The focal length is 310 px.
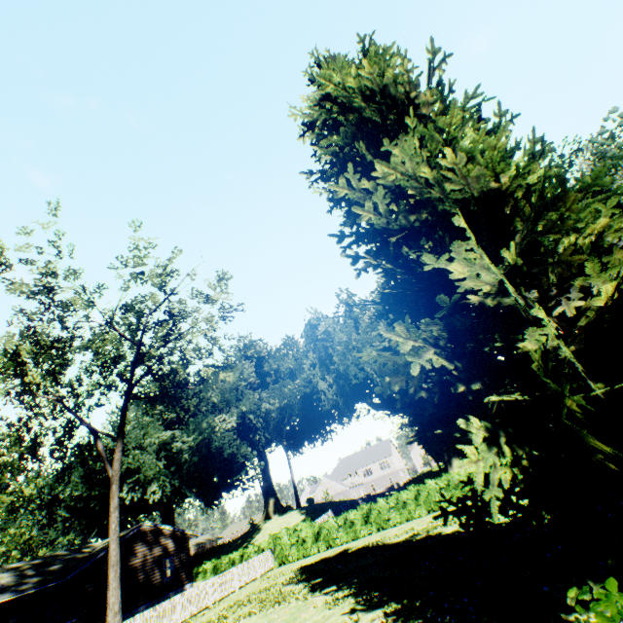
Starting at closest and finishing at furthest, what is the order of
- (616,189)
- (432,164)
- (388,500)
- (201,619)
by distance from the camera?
(616,189)
(432,164)
(201,619)
(388,500)

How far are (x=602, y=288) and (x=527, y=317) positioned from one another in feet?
7.24

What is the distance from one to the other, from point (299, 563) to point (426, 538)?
13.4 m

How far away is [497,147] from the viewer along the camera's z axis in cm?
777

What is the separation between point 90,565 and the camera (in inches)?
908

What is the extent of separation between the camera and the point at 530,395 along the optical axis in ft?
20.4

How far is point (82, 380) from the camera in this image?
22125mm

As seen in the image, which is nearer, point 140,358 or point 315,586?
point 315,586

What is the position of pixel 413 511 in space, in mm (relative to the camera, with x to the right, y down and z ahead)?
(7276, 14309, 22281)

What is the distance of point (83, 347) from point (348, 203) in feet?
59.7

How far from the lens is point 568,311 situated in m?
6.07

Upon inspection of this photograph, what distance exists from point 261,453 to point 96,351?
129ft

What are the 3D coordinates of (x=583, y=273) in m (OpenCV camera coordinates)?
(6.33, -0.89, 7.25)

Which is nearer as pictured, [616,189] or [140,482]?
[616,189]

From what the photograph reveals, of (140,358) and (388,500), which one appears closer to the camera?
(140,358)

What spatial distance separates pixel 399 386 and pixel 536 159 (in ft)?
25.3

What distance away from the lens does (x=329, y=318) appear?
36.8 meters

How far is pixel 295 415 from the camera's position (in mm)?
56219

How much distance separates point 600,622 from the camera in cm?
151

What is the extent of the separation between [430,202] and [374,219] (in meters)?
1.66

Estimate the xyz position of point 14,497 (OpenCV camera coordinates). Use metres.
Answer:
(-32.34, 20.27, 33.88)

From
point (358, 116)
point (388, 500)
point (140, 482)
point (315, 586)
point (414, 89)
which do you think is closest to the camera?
point (414, 89)

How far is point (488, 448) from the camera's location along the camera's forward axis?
5.56 metres
